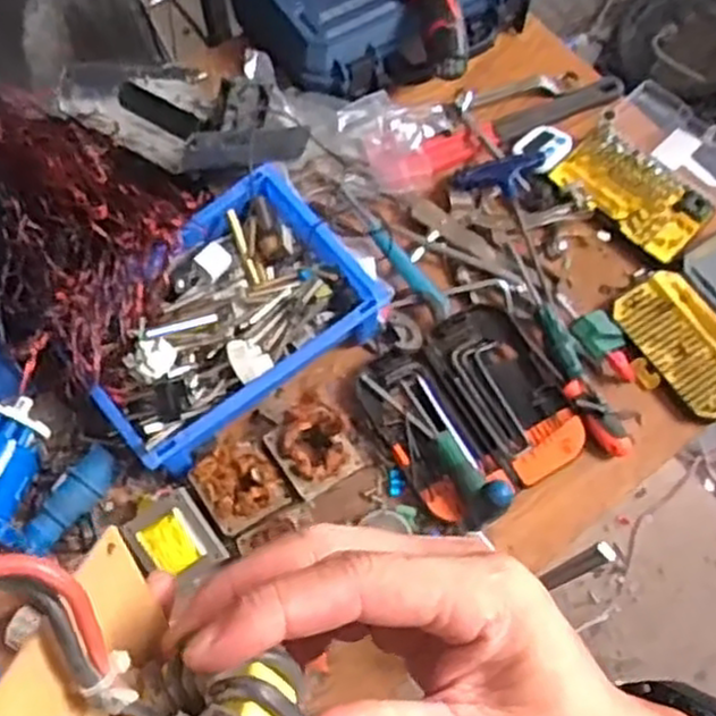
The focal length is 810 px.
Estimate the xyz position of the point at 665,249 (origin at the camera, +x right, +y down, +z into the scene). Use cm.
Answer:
(38.4, -13.3, 102.7)

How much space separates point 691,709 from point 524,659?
99 millimetres

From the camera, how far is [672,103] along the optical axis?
1.15 meters

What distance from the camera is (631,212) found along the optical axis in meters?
1.05

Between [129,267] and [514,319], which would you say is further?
[514,319]

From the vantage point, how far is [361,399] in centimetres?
93.6

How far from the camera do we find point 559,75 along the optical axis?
1171 millimetres

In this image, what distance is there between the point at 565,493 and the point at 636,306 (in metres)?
0.26

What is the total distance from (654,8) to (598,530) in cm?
147.7

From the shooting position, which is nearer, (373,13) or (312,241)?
(312,241)

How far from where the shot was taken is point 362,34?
3.476 ft

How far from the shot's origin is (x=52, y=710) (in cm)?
19.1

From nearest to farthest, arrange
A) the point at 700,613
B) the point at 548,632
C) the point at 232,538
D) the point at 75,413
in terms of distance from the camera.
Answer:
the point at 548,632
the point at 232,538
the point at 75,413
the point at 700,613

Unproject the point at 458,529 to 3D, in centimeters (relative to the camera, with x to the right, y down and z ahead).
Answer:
(10.9, 18.5, 85.8)

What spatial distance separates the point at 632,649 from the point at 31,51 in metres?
1.49

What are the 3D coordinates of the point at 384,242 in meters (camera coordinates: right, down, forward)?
(0.032, -0.133, 0.991)

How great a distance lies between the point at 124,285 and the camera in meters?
0.88

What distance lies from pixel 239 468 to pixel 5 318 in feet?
0.86

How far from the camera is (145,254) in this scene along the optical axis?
882mm

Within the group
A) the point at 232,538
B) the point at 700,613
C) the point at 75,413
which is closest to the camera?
the point at 232,538

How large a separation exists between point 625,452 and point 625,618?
2.536ft

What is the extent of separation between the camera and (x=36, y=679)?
0.19 meters

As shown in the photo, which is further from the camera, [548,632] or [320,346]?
[320,346]
